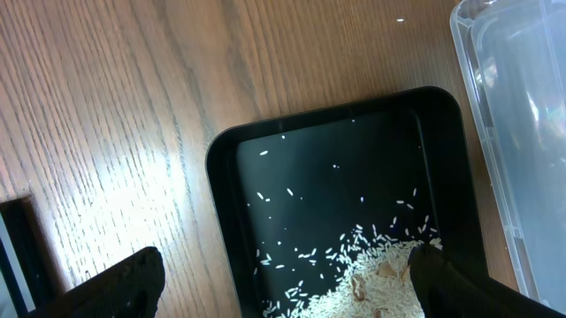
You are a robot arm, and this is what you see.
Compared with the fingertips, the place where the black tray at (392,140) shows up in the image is higher.
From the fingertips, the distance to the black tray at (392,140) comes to 18.0 centimetres.
